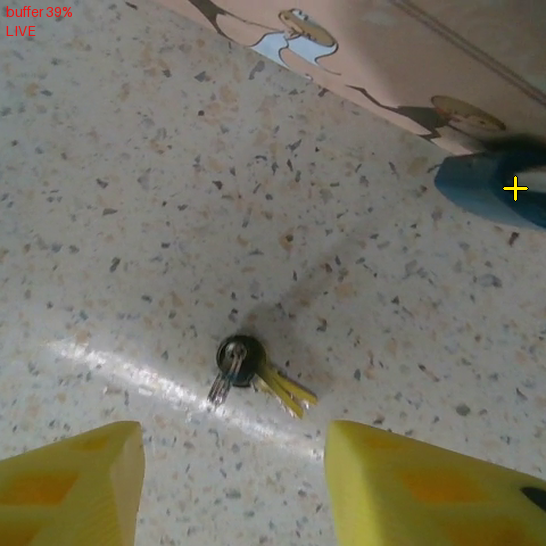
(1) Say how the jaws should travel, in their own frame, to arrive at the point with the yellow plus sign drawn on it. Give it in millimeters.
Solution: Right: 47 mm, then up: 53 mm, then forward: 4 mm.
